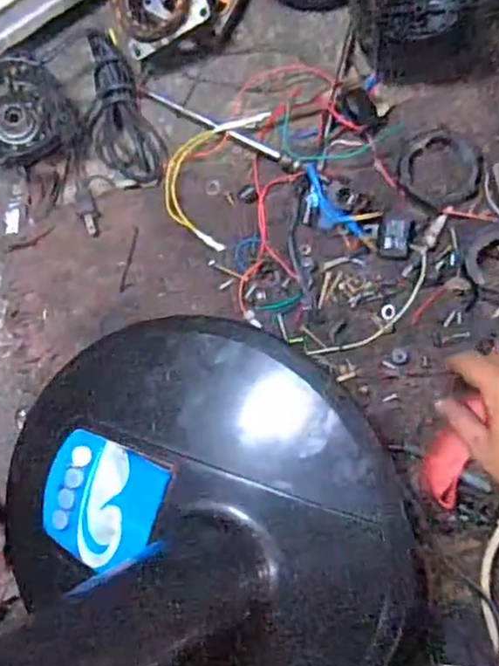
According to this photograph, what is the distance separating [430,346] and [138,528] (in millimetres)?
278

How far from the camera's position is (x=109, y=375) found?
53.3 centimetres

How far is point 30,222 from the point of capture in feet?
1.91

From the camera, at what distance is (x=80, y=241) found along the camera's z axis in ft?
1.88

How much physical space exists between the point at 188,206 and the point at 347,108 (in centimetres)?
15.5

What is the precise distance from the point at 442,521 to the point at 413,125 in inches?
12.97

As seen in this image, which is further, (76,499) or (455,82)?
(455,82)

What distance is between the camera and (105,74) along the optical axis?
1.879 feet

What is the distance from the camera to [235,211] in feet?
1.91

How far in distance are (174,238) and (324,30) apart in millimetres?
227

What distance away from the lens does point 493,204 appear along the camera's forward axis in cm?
56.5

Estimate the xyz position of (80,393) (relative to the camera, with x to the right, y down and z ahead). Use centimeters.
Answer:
(-14.1, 5.0, 54.2)

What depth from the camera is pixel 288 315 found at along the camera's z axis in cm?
57.5

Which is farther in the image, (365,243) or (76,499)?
(365,243)

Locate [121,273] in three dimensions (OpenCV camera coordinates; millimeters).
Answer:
(-113, -52, 576)

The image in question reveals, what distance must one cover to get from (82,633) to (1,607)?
7.3cm

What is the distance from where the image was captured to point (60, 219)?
1.901 ft

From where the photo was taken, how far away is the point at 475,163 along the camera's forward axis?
1.867ft

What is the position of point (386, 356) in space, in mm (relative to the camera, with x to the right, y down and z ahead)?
(112, 19, 570)

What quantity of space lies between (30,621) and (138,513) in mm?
163
